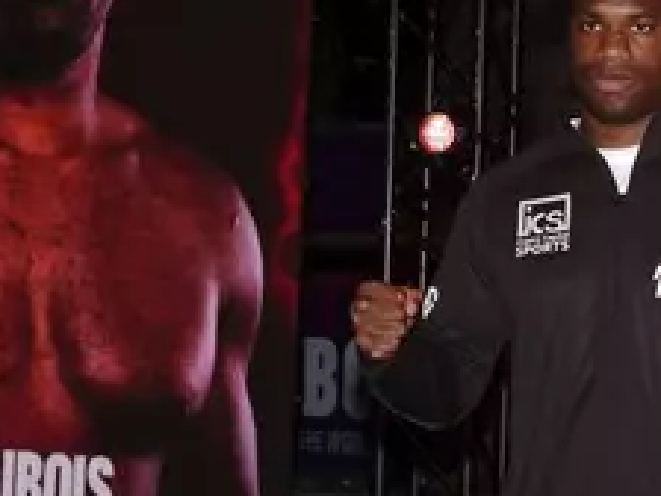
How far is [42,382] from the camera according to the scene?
5.70 m

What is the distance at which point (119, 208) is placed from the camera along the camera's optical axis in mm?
5674

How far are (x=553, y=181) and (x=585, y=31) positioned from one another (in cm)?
28

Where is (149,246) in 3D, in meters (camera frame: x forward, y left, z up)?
(5.63, 0.56, 0.00)

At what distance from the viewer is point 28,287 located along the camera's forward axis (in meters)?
5.73

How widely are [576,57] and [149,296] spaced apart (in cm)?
266

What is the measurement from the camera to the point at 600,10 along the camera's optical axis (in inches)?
124

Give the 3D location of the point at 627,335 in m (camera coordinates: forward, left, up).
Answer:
(3.09, -0.51, -0.15)

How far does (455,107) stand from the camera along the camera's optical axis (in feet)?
18.2

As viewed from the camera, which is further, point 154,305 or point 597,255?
point 154,305

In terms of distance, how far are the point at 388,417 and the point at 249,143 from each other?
0.96 m

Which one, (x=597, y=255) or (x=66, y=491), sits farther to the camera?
(x=66, y=491)

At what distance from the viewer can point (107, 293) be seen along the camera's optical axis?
5.65 m

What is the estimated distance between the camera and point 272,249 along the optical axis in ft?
18.1

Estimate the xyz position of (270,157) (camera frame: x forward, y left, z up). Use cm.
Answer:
(557, 19, 28)

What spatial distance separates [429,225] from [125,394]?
1.11 m

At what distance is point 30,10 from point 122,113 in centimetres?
47

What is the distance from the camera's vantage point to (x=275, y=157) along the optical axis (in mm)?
5558

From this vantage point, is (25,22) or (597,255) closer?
(597,255)

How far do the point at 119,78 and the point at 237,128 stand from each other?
439 millimetres

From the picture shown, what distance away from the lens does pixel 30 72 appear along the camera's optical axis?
5.83 m
